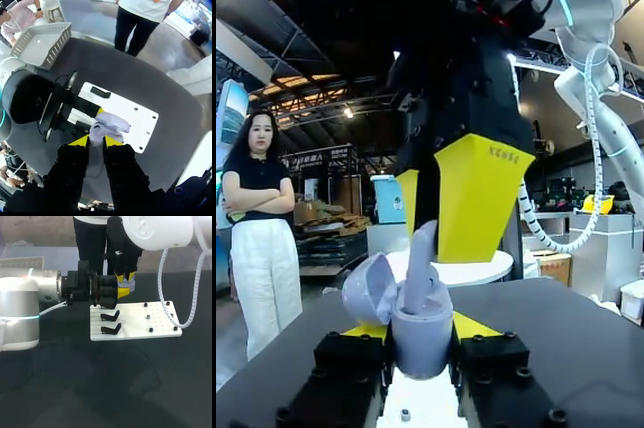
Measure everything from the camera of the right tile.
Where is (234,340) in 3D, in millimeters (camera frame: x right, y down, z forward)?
(-1551, 986, 1191)

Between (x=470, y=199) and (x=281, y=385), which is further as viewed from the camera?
(x=281, y=385)

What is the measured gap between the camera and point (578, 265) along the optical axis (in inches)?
78.39

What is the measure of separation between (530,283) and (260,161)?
1.249m

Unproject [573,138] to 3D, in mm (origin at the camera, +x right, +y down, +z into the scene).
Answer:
(3278, -1740, 4485)

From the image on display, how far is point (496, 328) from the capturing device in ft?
1.271

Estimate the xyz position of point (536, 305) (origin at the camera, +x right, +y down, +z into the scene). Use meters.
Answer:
(0.239, 0.201, 0.459)

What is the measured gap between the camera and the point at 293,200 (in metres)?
1.005

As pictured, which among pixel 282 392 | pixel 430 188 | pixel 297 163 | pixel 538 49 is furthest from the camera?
pixel 297 163

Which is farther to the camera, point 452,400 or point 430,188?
point 452,400

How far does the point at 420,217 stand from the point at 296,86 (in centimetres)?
646.5

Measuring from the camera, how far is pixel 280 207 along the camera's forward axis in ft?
3.063

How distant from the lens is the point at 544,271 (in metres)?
2.121

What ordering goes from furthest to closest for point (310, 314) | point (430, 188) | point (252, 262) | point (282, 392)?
point (252, 262)
point (310, 314)
point (282, 392)
point (430, 188)

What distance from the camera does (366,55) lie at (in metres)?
3.842

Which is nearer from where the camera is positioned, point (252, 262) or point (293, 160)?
point (252, 262)

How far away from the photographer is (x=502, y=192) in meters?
0.072

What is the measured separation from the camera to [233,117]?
218.4 cm

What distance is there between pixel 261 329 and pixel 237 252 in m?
0.353

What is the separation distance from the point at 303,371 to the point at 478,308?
37.6cm

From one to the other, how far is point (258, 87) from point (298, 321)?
4219mm

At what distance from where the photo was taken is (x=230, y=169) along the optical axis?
0.785 meters

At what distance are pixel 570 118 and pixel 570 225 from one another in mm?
3459
